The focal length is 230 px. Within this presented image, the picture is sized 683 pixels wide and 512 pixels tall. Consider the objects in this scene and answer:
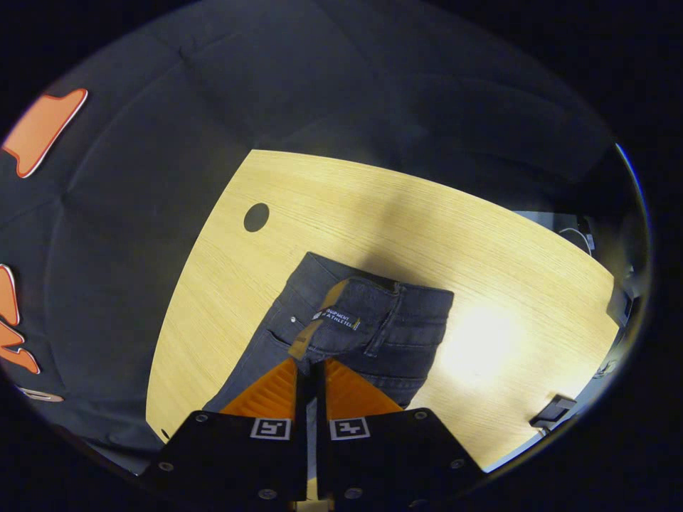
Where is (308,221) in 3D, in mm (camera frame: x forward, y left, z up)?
(302, 44, 53)

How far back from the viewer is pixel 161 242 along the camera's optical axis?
0.29m

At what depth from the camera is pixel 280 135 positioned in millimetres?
413

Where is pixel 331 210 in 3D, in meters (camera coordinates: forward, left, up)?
(0.294, 0.012, 0.069)

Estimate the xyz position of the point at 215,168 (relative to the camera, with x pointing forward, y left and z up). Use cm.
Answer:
(33.8, 22.0, 18.6)

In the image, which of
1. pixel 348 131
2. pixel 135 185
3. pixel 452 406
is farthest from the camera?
pixel 348 131

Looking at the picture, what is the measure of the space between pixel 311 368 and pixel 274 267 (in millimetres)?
205

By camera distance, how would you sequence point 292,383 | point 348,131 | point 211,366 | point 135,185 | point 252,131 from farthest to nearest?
point 348,131 > point 252,131 > point 211,366 > point 135,185 > point 292,383

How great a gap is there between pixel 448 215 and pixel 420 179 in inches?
2.65

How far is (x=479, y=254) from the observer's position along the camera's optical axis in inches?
8.31

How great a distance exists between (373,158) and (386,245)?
0.50 meters

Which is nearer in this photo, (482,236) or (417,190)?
(482,236)

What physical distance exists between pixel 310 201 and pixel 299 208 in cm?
1.9

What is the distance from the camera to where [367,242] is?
0.861 ft

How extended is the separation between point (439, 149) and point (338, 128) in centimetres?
38.1

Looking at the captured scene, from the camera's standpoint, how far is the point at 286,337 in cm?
24.9

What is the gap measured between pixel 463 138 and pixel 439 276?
67.4cm

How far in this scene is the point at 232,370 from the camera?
26.2 cm

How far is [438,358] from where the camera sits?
19.2 cm

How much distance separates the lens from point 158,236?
0.28 meters

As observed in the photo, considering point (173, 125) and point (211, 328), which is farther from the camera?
point (211, 328)

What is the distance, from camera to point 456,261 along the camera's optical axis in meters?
0.22

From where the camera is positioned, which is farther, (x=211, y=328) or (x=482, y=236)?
(x=211, y=328)
